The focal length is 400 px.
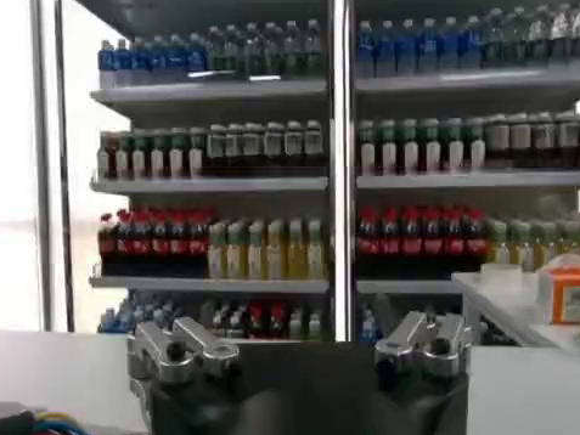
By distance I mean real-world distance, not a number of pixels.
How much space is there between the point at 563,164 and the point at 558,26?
46.8 cm

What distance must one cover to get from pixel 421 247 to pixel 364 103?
586mm

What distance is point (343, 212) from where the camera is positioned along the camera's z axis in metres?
1.254

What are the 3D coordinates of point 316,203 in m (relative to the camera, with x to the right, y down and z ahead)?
(0.113, -0.060, 1.730)

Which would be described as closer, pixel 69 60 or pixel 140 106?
pixel 140 106

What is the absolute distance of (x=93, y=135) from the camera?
82.16 inches

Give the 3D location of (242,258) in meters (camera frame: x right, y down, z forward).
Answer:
(-0.171, 0.145, 1.441)

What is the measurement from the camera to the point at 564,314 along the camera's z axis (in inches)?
28.97

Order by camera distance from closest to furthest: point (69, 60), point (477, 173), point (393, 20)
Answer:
1. point (477, 173)
2. point (393, 20)
3. point (69, 60)

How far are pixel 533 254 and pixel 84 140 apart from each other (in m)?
2.098

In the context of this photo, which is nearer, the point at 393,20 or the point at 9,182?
the point at 393,20

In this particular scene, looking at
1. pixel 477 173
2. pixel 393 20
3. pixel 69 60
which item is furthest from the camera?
pixel 69 60

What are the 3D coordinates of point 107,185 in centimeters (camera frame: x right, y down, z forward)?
(-68.3, -12.0, 149.4)

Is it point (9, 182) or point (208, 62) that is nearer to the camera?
point (208, 62)

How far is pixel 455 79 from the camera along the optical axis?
1.363 meters

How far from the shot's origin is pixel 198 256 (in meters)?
1.472

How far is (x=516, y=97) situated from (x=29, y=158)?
2377mm

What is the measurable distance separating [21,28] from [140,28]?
3.010ft

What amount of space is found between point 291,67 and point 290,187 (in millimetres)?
438

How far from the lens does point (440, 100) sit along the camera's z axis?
1.531m

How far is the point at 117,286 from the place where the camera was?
4.846 ft

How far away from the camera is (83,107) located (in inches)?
81.98

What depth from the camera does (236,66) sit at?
1.489 meters
